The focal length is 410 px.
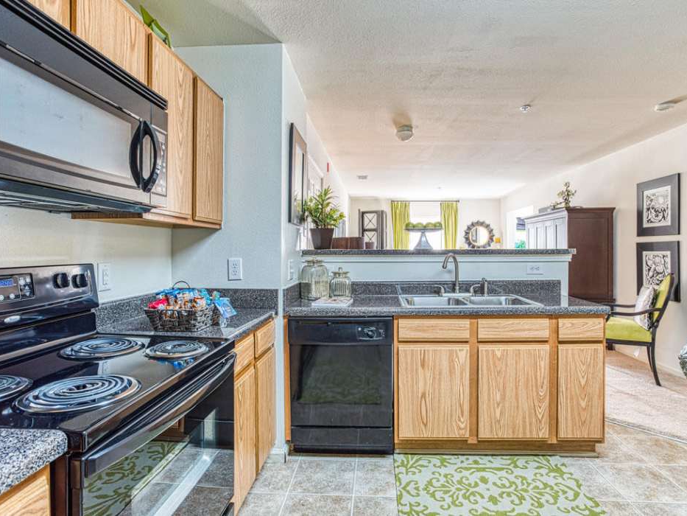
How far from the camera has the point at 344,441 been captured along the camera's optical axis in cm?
230

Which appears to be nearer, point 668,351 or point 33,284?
point 33,284

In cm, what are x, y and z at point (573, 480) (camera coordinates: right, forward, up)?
(116, 208, -112)

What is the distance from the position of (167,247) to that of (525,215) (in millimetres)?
7175

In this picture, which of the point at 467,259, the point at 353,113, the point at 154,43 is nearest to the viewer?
the point at 154,43

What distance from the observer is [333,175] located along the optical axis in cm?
558

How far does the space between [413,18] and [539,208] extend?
19.0 feet

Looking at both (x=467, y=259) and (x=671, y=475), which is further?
(x=467, y=259)

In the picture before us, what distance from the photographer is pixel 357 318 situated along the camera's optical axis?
2252 millimetres

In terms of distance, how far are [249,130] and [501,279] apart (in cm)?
194

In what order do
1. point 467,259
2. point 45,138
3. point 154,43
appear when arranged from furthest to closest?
point 467,259 → point 154,43 → point 45,138

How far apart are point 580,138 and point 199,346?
4328mm

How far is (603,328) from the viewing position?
2268mm

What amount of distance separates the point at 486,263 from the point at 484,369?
889 mm

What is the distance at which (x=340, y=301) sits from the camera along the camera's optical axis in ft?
8.25

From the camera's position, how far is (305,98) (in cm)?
315

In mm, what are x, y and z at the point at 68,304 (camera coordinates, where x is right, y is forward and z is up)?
(-984, 1465, -164)

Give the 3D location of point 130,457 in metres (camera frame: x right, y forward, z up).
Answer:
(-0.50, 0.96, -0.47)

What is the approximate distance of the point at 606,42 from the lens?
7.43 ft

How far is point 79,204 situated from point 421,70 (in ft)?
7.19

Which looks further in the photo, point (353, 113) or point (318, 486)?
point (353, 113)

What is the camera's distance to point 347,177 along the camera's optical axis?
656cm

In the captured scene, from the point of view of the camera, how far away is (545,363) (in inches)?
89.3
